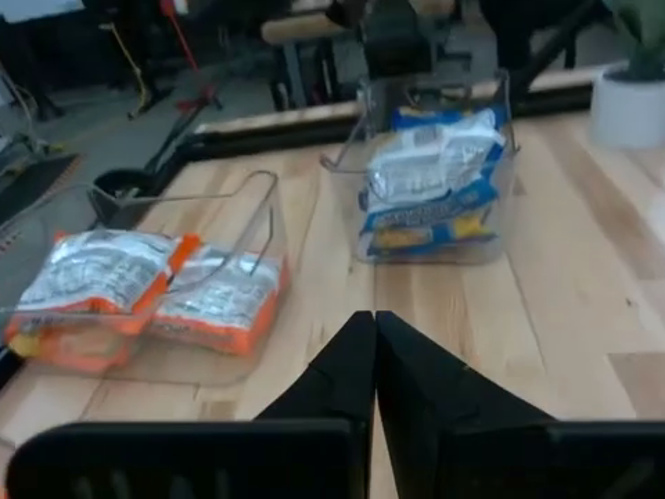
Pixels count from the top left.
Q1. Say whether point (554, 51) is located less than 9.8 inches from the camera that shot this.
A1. No

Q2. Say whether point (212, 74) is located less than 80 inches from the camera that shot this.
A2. No

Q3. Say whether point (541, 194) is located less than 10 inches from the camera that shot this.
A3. No

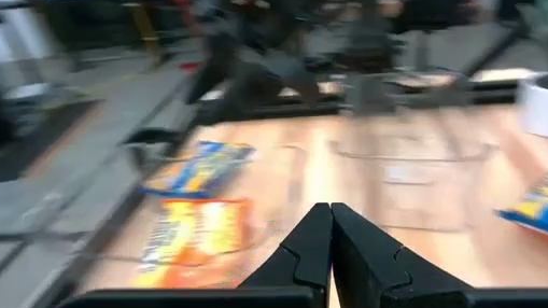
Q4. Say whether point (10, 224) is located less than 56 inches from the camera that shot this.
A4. No

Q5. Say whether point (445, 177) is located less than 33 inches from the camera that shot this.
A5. Yes

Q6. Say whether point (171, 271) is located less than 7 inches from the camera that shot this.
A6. No

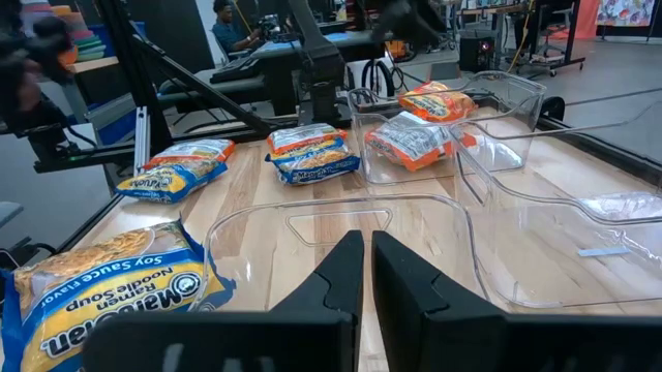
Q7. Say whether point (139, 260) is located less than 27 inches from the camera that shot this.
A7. Yes

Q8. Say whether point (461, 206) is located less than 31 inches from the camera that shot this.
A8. Yes

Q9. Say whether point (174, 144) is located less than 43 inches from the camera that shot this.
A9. Yes

